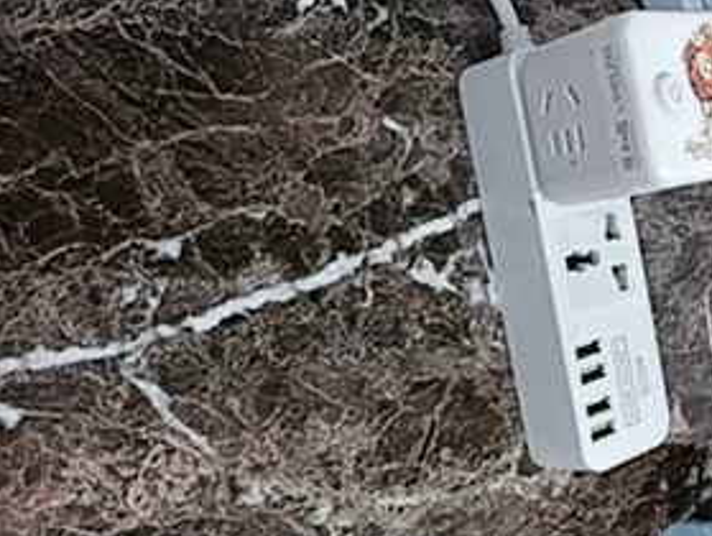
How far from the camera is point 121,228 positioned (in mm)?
262

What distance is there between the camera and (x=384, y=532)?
0.972 ft

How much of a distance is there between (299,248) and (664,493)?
20.1 cm

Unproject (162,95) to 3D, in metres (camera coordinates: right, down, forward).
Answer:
(-0.062, -0.054, 0.271)

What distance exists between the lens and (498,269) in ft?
1.068

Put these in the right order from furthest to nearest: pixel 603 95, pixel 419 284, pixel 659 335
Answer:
1. pixel 659 335
2. pixel 419 284
3. pixel 603 95

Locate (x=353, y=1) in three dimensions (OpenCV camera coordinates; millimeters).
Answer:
(-2, -96, 308)

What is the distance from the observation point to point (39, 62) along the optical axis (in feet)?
0.829

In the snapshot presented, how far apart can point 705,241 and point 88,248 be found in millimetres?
279

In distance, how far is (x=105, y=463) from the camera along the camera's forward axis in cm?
25.4

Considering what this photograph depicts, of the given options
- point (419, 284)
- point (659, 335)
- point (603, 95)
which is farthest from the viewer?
point (659, 335)

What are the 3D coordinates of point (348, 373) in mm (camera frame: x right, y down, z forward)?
(-3, 36, 295)

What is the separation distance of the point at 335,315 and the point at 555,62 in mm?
112

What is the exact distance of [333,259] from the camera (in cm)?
29.7

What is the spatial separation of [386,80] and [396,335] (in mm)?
91

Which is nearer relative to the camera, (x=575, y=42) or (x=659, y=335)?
(x=575, y=42)

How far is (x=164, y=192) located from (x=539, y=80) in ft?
0.428

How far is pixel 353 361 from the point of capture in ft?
0.974

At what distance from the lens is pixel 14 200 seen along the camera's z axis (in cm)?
24.7

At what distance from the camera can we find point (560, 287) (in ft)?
0.996

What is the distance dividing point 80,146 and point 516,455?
0.193 m
